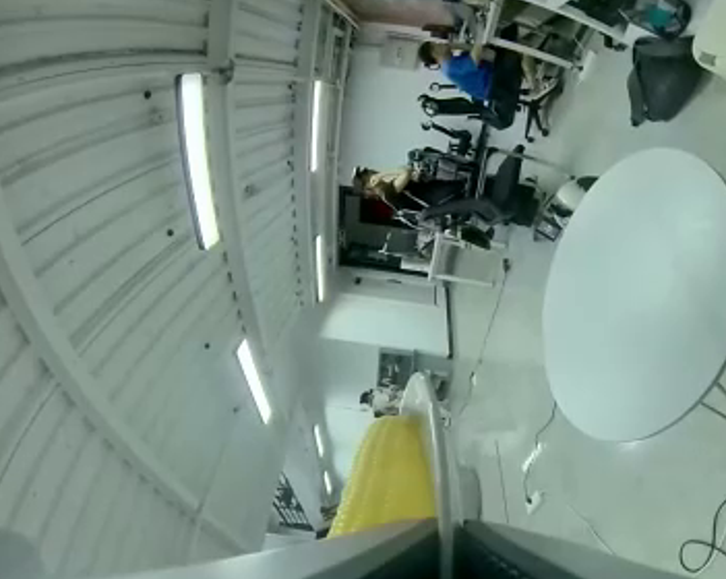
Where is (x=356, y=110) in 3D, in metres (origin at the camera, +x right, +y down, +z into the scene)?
(-0.203, -2.798, 4.945)

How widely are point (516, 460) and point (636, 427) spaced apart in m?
1.915

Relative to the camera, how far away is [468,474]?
2465 millimetres

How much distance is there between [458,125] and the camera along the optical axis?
15.462 feet

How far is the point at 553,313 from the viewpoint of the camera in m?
0.570

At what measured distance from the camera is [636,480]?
68.9 centimetres

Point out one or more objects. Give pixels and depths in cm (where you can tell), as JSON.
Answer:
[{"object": "table", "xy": [648, 290], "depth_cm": 32.1}, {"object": "corn", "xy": [383, 480]}, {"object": "plate", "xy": [435, 468]}]

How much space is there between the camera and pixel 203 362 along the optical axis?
2870 millimetres

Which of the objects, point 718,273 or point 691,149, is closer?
point 718,273

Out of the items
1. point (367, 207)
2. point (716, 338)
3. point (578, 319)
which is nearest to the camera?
point (716, 338)

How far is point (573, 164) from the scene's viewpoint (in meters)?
1.748

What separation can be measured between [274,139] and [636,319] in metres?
4.092

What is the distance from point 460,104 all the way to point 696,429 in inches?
115.24

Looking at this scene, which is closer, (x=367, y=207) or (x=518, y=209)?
(x=518, y=209)

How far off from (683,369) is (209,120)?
3.111 metres

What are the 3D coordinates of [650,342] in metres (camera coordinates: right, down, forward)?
(0.368, 0.050, 0.294)

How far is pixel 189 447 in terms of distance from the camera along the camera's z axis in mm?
2559

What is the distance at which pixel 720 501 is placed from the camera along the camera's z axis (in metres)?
0.342
